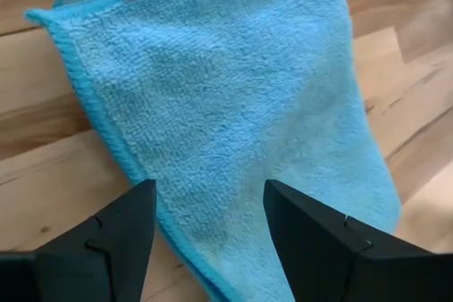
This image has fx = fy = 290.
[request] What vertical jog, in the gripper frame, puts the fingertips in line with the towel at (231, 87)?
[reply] up 3.4 cm
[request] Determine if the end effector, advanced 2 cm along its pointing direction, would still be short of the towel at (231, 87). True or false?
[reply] true
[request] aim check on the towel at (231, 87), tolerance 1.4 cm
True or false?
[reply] false
